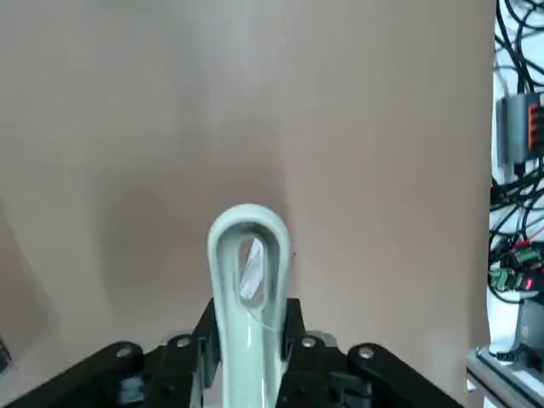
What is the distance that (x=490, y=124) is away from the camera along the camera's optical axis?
0.462m

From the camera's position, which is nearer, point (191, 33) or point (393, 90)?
point (191, 33)

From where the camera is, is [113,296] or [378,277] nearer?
[113,296]

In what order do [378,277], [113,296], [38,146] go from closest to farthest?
[38,146] < [113,296] < [378,277]

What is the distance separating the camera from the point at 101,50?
1.231 feet

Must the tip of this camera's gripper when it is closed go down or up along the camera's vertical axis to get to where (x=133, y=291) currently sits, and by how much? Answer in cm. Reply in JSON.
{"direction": "down", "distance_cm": 5.7}

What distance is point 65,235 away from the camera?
0.404 meters

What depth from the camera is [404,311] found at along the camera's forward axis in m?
0.494

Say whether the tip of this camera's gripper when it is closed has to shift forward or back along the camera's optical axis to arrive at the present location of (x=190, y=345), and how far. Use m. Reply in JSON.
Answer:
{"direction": "back", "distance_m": 0.049}

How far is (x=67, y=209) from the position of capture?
399 mm

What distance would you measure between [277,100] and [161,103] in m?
0.141

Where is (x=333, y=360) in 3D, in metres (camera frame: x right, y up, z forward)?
(0.019, -0.049, 0.105)

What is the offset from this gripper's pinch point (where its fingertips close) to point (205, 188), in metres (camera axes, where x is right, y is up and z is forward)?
(-0.078, 0.077, 0.263)

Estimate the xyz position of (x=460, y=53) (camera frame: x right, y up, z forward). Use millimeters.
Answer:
(250, 209, 438)

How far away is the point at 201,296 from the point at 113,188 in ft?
0.586

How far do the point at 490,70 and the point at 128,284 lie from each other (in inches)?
22.18

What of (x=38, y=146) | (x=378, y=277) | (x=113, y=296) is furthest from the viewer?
(x=378, y=277)

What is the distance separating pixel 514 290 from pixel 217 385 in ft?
1.534

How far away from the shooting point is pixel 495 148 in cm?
47.3

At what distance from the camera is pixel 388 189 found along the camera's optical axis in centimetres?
45.6

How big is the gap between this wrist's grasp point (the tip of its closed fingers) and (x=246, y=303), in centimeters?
1.4

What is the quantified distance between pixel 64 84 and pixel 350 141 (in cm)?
35.2

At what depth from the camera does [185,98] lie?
39.8 cm

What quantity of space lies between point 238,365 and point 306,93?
13.98 inches

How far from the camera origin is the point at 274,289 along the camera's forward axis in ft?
0.439

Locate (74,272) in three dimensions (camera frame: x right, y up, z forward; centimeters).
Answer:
(-25.1, -8.0, 41.2)
